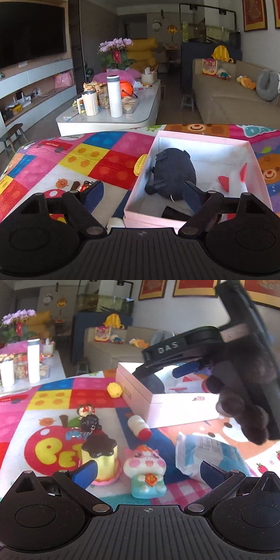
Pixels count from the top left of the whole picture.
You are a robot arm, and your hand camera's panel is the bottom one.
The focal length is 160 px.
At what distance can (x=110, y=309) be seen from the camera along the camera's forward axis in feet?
7.38

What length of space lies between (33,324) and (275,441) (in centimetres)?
301.5

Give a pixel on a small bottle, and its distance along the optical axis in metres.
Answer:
[139, 425], 0.249 metres

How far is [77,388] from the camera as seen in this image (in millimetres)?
385

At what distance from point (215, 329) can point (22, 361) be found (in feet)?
3.14

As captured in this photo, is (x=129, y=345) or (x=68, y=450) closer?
(x=68, y=450)

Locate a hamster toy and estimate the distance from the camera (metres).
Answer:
(145, 469), 0.171 metres

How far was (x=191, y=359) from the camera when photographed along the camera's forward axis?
0.15m

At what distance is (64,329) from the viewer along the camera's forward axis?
11.210 ft

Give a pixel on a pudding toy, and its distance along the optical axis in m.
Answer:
(100, 457), 0.147 m

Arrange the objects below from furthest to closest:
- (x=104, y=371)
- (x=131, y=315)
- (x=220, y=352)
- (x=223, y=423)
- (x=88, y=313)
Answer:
(x=131, y=315)
(x=88, y=313)
(x=104, y=371)
(x=223, y=423)
(x=220, y=352)

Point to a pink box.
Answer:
(165, 407)

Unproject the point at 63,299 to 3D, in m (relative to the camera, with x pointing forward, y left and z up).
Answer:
(3.822, 2.660, 4.060)

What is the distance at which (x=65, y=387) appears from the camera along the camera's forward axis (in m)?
0.38

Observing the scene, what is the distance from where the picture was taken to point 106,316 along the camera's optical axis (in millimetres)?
2117

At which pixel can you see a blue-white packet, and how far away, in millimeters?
[206, 454], 182 millimeters

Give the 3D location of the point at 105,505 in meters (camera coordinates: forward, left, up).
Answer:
(0.063, 0.016, -0.038)

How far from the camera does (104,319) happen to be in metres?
2.13

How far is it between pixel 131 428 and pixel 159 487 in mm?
123

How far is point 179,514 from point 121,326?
270.3 cm

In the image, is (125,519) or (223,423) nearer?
(125,519)

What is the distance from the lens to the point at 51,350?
48.92 inches

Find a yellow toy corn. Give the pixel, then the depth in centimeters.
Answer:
(114, 390), 36.5 centimeters
